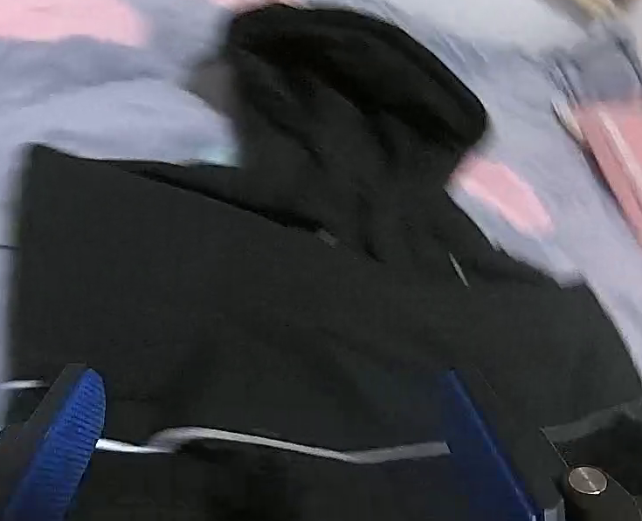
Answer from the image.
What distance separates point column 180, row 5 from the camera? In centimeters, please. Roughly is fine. 53
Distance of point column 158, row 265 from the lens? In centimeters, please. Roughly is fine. 27
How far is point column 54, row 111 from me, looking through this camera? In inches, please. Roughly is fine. 13
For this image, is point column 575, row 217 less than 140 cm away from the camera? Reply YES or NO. YES
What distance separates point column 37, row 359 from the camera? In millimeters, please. 201
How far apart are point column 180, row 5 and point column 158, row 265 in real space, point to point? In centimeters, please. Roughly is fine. 39
